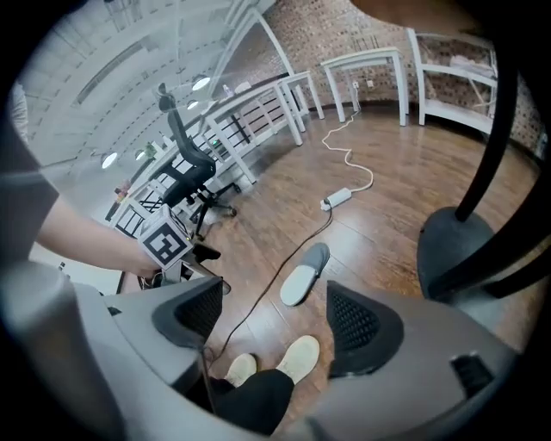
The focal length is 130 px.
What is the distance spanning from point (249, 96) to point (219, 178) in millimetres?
1563

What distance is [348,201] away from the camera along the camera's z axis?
0.785 meters

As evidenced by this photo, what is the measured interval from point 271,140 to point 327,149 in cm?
141.4

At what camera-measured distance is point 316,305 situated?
1.731 ft

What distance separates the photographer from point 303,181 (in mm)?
1122

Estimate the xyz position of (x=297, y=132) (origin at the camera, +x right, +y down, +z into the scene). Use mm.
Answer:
(305, -1118, 1517)

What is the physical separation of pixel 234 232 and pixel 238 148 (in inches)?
81.18

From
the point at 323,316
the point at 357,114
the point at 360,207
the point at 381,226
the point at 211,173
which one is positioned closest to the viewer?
the point at 323,316

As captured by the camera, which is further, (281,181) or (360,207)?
(281,181)

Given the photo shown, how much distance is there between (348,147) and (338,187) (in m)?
0.619

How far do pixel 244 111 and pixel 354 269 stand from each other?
2953mm

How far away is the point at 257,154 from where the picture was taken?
212.6 cm

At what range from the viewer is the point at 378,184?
0.742m

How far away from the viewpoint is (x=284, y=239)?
0.846 meters

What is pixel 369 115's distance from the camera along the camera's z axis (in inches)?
55.51

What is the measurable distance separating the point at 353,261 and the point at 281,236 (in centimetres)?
46.9

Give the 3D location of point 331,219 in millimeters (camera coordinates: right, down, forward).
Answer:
(359, 10, 772)

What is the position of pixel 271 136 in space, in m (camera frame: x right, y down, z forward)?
(-0.054, -1.731, 2.521)

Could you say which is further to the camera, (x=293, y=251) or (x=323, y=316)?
(x=293, y=251)

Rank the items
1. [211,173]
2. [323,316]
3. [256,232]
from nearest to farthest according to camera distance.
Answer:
[323,316] < [256,232] < [211,173]

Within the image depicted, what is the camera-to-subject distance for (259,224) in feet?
3.430

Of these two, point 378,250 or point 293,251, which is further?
point 293,251

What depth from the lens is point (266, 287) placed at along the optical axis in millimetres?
697
